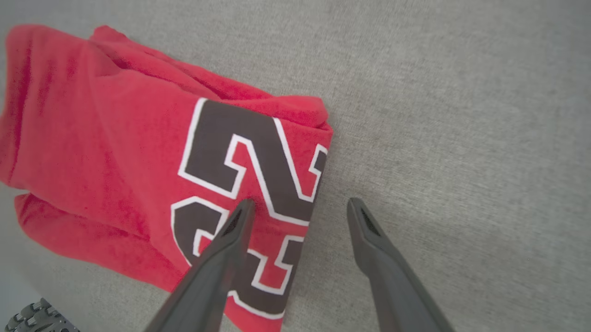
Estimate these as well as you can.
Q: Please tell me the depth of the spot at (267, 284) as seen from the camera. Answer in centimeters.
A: 11.2 centimeters from the camera.
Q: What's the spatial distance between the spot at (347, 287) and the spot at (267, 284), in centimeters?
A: I get 4.8 centimeters.
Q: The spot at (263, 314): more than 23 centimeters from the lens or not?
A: No
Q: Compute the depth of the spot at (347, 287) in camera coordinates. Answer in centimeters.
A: Maybe 13.0 centimeters.
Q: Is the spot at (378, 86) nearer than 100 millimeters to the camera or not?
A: No
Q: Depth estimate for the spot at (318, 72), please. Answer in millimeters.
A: It's roughly 155 millimeters from the lens.
